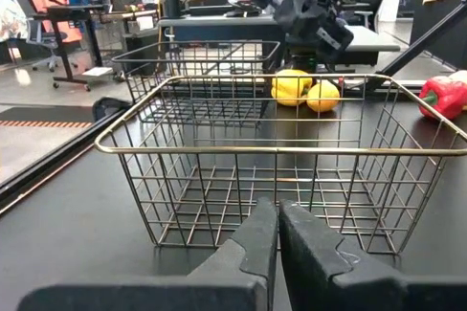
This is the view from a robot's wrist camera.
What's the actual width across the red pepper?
0.082m
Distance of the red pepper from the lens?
0.560m
